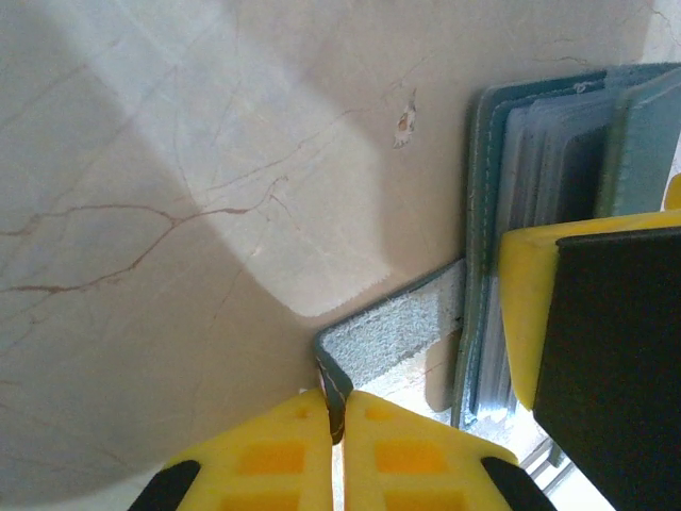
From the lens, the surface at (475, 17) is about 3.4 inches away.
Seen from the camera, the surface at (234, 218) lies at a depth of 2.7 inches.
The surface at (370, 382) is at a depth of 4.1 inches.
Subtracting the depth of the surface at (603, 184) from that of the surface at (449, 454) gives -1.2 inches.
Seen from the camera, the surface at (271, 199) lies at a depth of 2.8 inches.
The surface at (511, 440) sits 7.1 inches from the camera.
